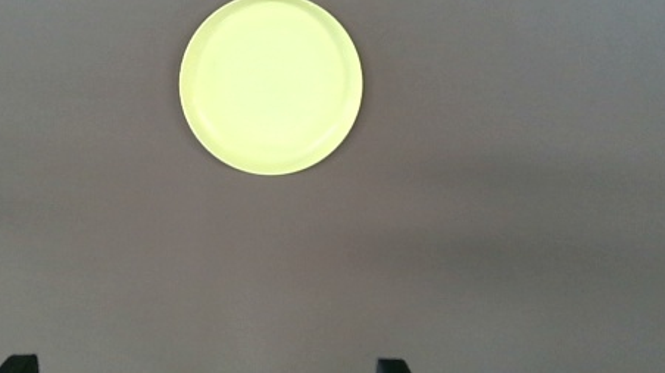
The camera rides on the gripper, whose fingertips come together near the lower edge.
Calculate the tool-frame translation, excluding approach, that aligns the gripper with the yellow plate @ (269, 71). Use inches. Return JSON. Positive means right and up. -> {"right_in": 1.3, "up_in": 4.2}
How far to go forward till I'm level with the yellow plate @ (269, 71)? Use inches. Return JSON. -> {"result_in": 17.1}
